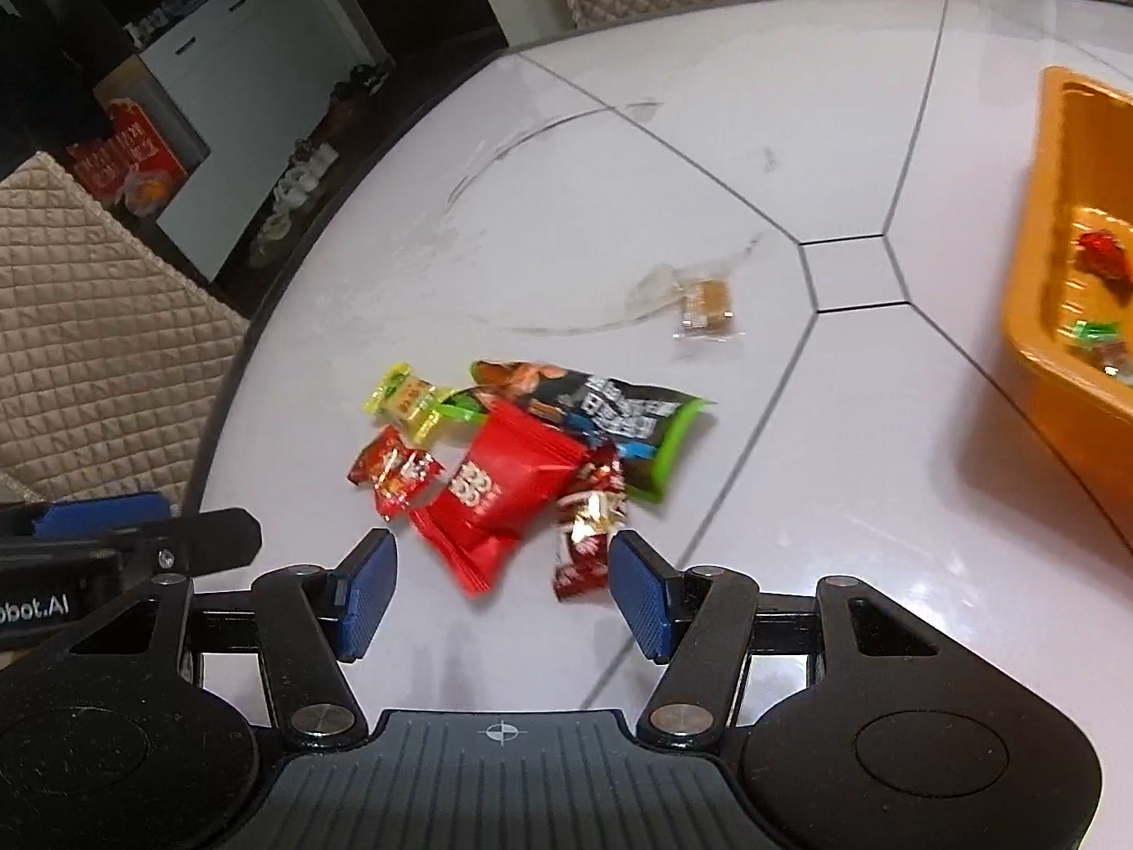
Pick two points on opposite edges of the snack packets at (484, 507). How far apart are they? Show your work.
Real span ≈ 6.5 cm
Edges: (442, 558), (552, 427)
Apparent span = √((552 − 442)² + (558 − 427)²) = 171 px
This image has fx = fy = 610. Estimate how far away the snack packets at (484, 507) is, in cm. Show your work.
Distance from the camera = focal length × real span / apparent span = 610 × 6.5 / 171 = 23.2 cm
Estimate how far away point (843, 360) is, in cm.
22.3
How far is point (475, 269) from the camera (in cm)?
34.7
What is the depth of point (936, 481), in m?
0.18
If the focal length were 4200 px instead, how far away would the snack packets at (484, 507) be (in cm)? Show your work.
Distance from the camera = focal length × real span / apparent span = 4200 × 6.5 / 171 = 159.6 cm
